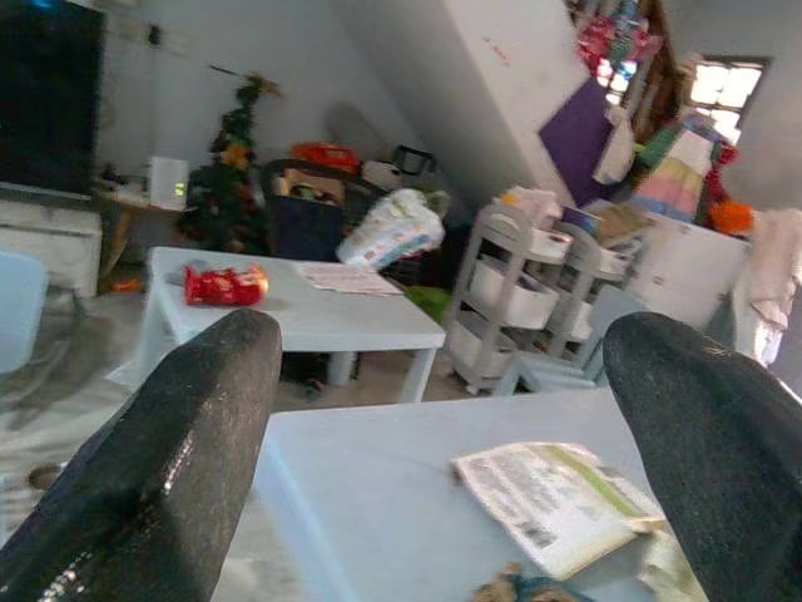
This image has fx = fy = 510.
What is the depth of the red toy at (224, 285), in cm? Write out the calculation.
True size ≈ 16.9 cm
Edge pixels: (184, 285), (267, 285)
Size in pixels = 267 − 184 = 83 px
Depth = focal length × true size / size in pixels = 510 × 16.9 / 83 = 103.8 cm
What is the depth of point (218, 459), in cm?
6.8
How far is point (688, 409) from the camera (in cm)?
7.4
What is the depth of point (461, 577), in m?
0.269
